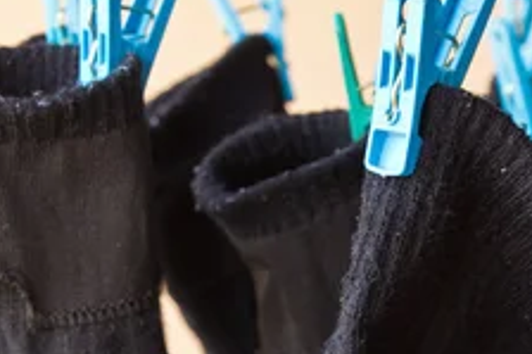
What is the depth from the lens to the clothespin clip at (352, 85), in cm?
52.1
